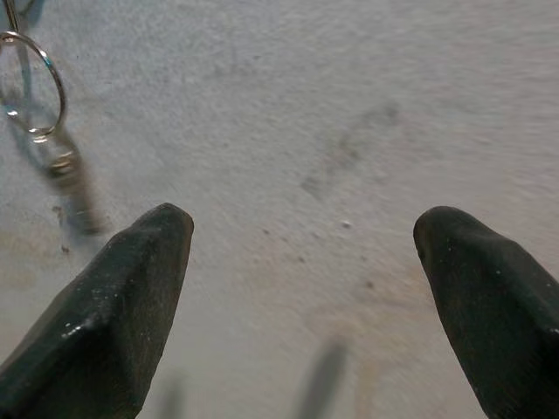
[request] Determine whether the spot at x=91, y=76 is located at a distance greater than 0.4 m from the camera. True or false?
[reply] False
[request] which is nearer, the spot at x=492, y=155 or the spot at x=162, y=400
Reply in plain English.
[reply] Out of the spot at x=492, y=155 and the spot at x=162, y=400, closest to the camera is the spot at x=492, y=155.
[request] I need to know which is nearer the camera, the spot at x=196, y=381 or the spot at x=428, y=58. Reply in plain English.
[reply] Of the two, the spot at x=196, y=381 and the spot at x=428, y=58, the one nearest the camera is the spot at x=428, y=58.
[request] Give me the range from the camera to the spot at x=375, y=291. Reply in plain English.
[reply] The spot at x=375, y=291 is at a depth of 0.164 m.
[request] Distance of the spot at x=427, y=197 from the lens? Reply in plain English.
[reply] Measured from the camera, the spot at x=427, y=197 is 0.138 m away.
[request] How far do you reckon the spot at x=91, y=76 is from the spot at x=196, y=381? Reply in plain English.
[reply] The spot at x=91, y=76 and the spot at x=196, y=381 sit about 0.188 m from each other.
